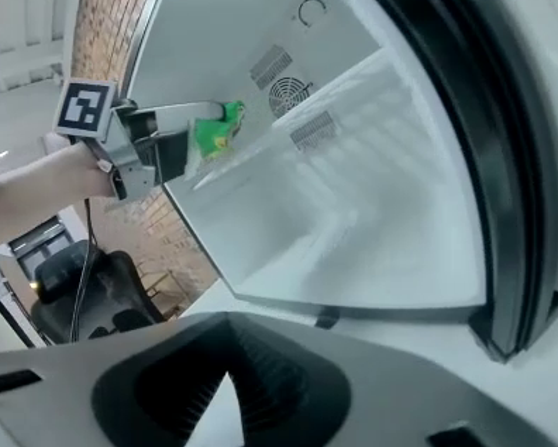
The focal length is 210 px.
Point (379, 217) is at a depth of 0.363 metres.
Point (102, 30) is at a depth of 0.558 metres.
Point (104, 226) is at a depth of 2.178 metres.
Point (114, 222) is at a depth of 1.824 metres.
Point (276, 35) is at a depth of 0.280 metres.
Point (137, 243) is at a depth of 1.706 metres.
